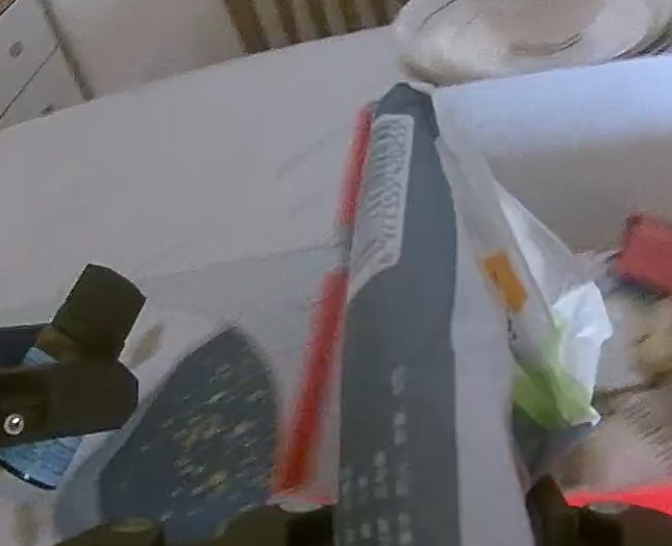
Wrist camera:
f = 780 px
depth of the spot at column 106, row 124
~0.714 m
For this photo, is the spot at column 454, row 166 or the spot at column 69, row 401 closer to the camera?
The spot at column 454, row 166
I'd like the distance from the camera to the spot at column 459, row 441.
~0.090 m
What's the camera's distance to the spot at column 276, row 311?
~0.443 m
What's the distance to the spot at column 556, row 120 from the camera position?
~0.345 m
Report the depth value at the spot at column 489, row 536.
~0.084 m
